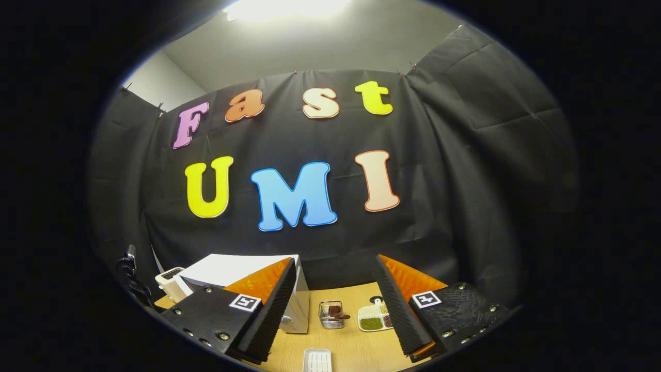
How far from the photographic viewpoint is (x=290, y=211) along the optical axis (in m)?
0.68

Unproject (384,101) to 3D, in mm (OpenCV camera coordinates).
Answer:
(292, -552, 753)

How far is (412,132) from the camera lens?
72.4 centimetres

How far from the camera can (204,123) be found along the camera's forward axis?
0.63 metres

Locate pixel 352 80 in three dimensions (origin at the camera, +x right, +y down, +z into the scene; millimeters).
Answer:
(119, -713, 750)

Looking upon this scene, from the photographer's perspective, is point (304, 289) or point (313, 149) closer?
point (304, 289)

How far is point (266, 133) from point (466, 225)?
1.01 meters

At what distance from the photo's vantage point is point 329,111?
72.3 centimetres

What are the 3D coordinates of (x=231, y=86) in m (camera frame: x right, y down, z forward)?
(-0.604, -0.706, 0.659)

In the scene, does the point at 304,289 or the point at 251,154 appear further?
the point at 251,154

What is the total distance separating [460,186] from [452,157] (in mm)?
152

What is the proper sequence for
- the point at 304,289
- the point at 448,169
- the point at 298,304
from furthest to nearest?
1. the point at 448,169
2. the point at 304,289
3. the point at 298,304

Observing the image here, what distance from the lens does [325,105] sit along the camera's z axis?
2.371 feet

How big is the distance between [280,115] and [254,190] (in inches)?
16.52

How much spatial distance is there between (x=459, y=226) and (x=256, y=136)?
1.03m

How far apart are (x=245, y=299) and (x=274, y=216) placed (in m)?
0.64

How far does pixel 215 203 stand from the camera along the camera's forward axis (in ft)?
2.02

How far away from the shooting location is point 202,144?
622 millimetres

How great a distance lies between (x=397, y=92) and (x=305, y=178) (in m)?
0.77

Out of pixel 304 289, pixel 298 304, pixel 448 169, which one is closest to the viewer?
pixel 298 304

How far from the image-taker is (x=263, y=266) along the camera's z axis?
46.5cm

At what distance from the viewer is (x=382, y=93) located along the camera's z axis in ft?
2.46
